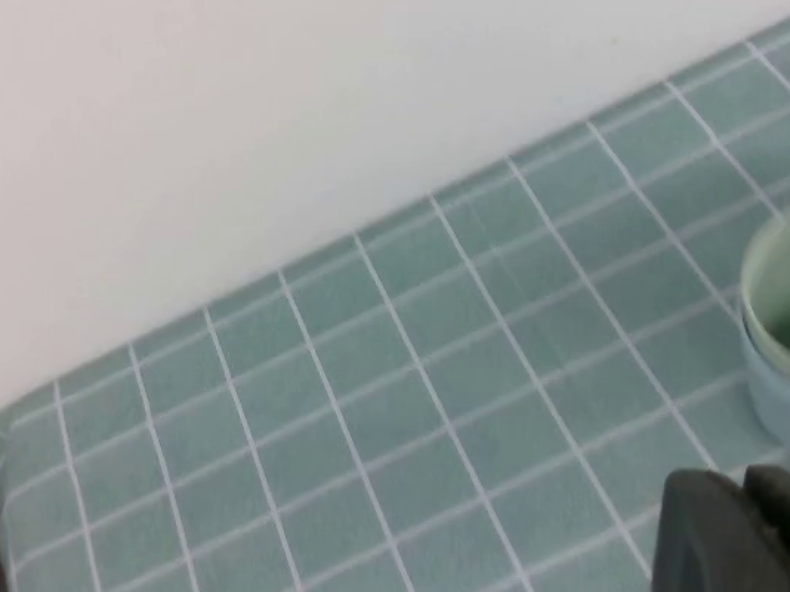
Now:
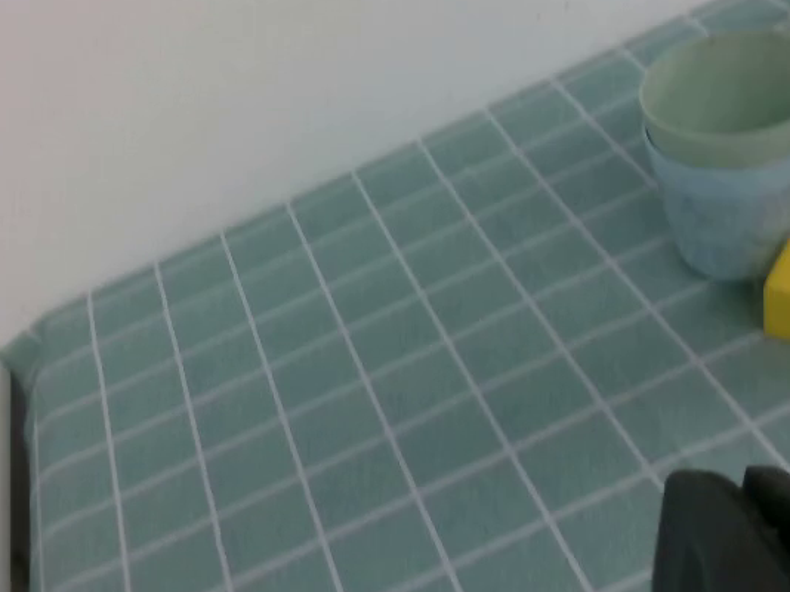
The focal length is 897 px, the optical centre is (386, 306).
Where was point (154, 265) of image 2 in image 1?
[130, 348]
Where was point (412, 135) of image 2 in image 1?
[424, 191]
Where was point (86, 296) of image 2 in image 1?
[52, 386]
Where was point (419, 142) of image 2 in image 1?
[432, 200]
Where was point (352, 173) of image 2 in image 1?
[355, 237]
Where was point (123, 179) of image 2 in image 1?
[89, 272]
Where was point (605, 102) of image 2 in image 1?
[655, 166]
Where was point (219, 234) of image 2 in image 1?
[203, 309]
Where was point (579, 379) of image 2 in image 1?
[642, 576]
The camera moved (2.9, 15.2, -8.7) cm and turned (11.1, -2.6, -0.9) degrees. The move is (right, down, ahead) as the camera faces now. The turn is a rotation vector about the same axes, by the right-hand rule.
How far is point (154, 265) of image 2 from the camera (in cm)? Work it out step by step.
In image 1: (130, 348)
Lens distortion: small
Corrected for the turn = (130, 348) rotated by (-11.1, 2.6, 0.9) degrees = (165, 521)
Shift in y = 521 − 265 = 256 px
Pixels from centre = 521 − 306 = 215 px
Depth = (focal length × move down − pixels from centre × move ahead) / shift = (897 × 15.2 − 215 × (-8.7)) / 256 = (13634.4 − (-1870.5)) / 256 = 15504.9 / 256 = 60.6 cm
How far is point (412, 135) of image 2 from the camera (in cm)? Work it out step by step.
In image 1: (424, 191)
Lens distortion: small
Corrected for the turn = (424, 191) rotated by (-11.1, 2.6, 0.9) degrees = (465, 366)
Shift in y = 366 − 135 = 231 px
Pixels from centre = 366 − 306 = 60 px
Depth = (focal length × move down − pixels from centre × move ahead) / shift = (897 × 15.2 − 60 × (-8.7)) / 231 = (13634.4 − (-522)) / 231 = 14156.4 / 231 = 61.3 cm
